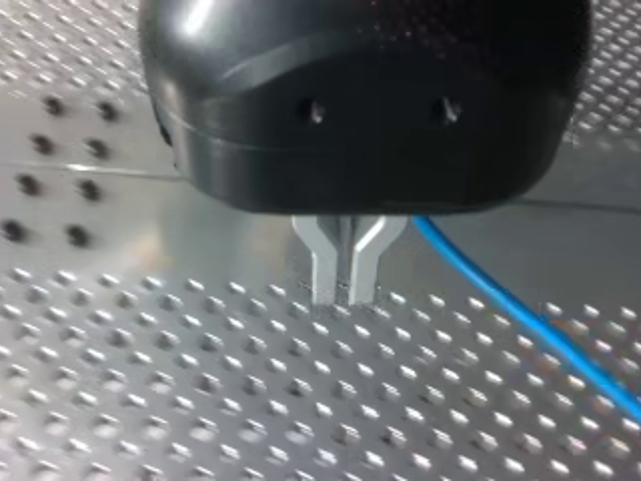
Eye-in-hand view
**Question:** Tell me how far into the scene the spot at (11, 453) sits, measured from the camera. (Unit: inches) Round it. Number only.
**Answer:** 9

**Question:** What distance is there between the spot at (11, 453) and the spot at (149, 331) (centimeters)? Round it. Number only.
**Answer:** 7

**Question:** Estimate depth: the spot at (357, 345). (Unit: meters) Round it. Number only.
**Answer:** 0.28

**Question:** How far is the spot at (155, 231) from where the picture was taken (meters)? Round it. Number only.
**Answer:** 0.31

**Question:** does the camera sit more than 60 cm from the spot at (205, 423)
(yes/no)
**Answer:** no

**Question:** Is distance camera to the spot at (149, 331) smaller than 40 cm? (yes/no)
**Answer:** yes

